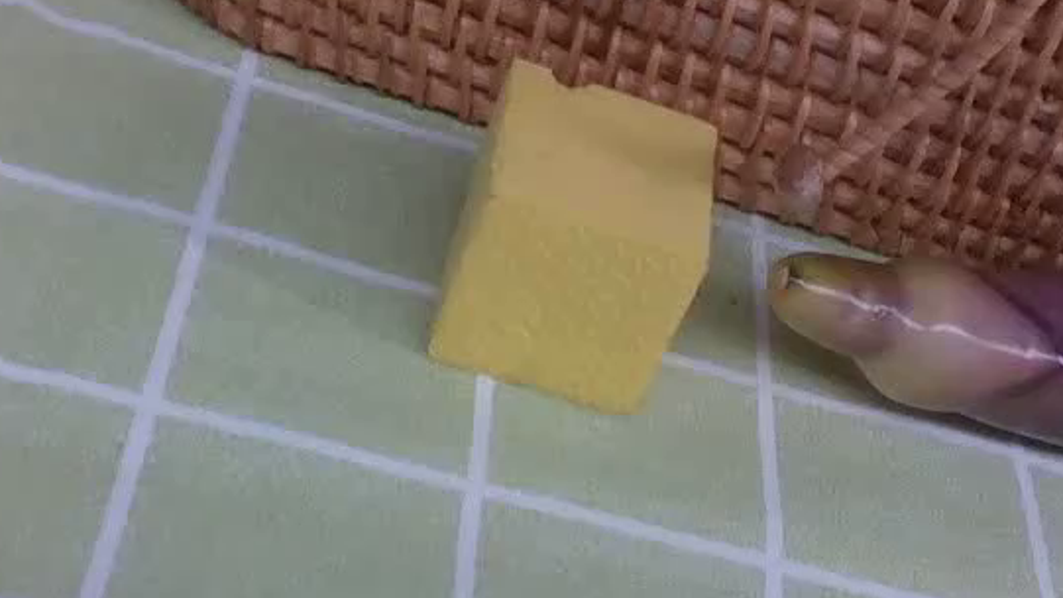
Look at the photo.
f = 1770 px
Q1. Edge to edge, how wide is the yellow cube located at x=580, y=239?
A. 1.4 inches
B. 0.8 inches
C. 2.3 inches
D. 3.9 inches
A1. A

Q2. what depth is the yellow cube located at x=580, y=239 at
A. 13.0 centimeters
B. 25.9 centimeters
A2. B

